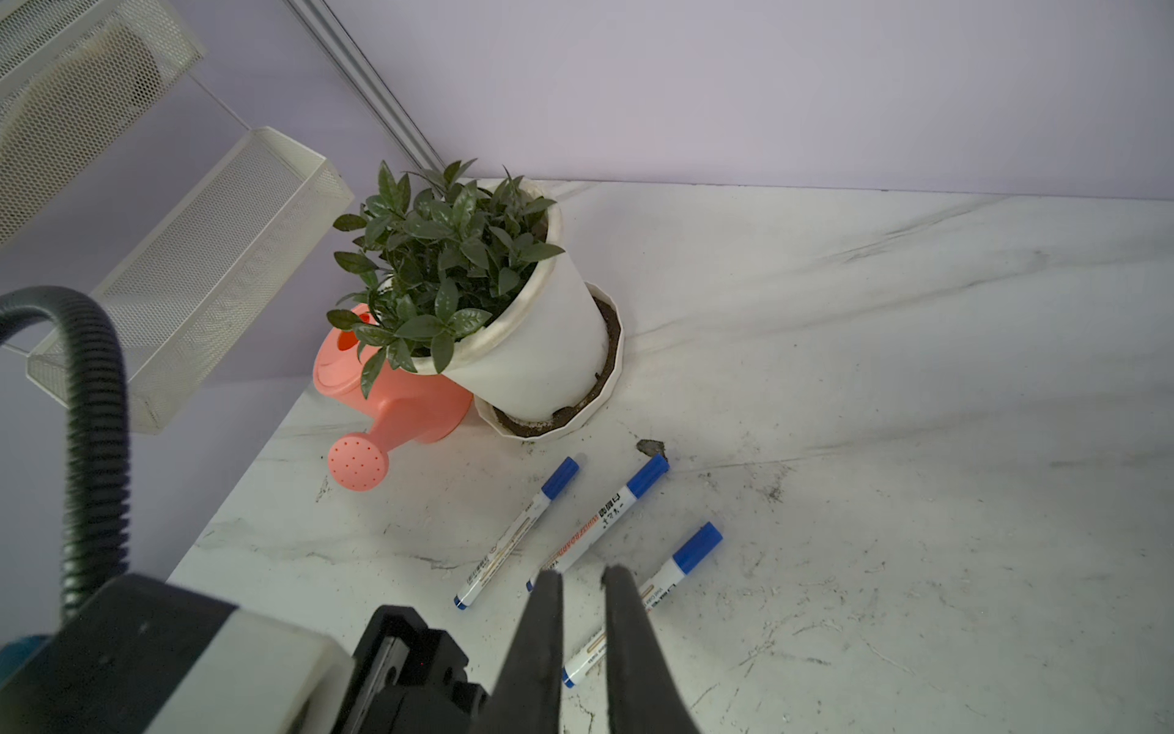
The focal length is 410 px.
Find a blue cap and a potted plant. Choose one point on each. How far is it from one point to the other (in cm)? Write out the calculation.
Blue cap: at (691, 554), depth: about 27.1 cm
Potted plant: at (474, 294), depth: about 27.5 cm
Offset across the image: about 21.5 cm
Depth offset = 27.5 - 27.1 = 0.4 cm
Distance = sqrt(offset across the image^2 + depth offset^2) = sqrt(21.5^2 + 0.4^2) = 21.5 cm
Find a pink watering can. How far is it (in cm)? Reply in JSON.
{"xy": [417, 406], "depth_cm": 36.9}
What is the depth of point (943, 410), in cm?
25.8
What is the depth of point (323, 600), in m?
0.40
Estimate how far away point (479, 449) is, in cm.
40.3
